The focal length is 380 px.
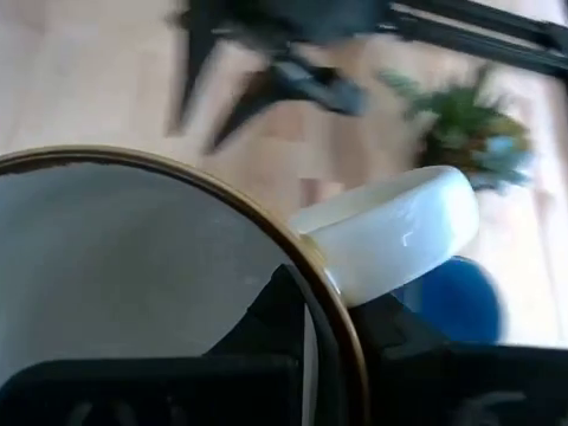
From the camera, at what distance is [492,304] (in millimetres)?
304

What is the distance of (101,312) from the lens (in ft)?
0.416

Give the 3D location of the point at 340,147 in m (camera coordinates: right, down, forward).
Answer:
(0.062, -0.072, 0.425)

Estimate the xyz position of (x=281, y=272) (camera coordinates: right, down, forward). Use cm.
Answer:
(-0.1, 1.5, 9.6)

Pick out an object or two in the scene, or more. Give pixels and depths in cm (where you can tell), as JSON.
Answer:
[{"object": "white handle", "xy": [395, 241], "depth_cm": 8.9}, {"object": "gold-edged lip", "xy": [237, 200]}]

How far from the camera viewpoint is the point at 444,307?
33.6 cm

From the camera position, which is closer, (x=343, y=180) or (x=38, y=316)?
(x=38, y=316)

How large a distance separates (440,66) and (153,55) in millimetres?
363

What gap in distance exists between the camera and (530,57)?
1.809ft

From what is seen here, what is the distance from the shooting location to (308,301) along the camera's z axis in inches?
3.18

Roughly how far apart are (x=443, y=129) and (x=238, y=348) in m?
0.366

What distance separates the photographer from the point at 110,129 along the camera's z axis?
1.164ft

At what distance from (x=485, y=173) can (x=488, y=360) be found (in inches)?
14.98

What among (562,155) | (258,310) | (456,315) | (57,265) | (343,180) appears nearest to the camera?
(258,310)

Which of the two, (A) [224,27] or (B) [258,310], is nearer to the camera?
(B) [258,310]

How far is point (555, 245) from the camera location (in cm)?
47.7

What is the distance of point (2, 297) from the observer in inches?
4.64

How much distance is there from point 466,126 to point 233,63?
0.246 meters
